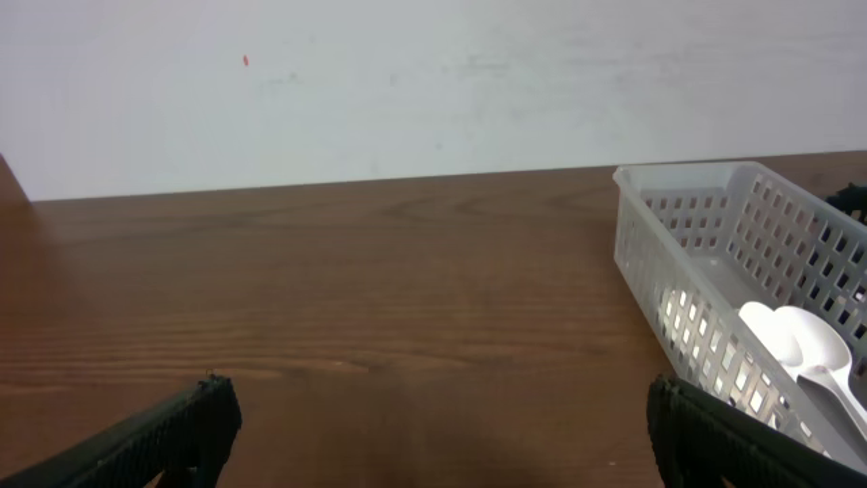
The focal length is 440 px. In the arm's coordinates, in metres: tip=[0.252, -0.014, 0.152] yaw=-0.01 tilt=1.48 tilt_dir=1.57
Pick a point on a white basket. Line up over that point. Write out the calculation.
White basket: at (733, 239)
Where the gripper would land: below the image
Offset right in the image ≈ 0.268 m
Offset up in the image ≈ 0.285 m
Image right, in the arm's axes = (cos(yaw), sin(yaw)) = (cos(-0.01), sin(-0.01)) = (1.000, -0.010)
Image up, in the arm's axes = (-sin(yaw), cos(yaw)) = (0.010, 1.000)
Move = offset right · image right + offset up · image up = 0.268 · (1.000, -0.010) + 0.285 · (0.010, 1.000) = (0.271, 0.282) m
New position = tip + move = (0.252, -0.014) + (0.271, 0.282) = (0.523, 0.268) m
Length of the move = √(0.271² + 0.282²) = 0.391 m
Lined up to begin with (within 0.02 m)? 0.391 ≥ 0.02, so no
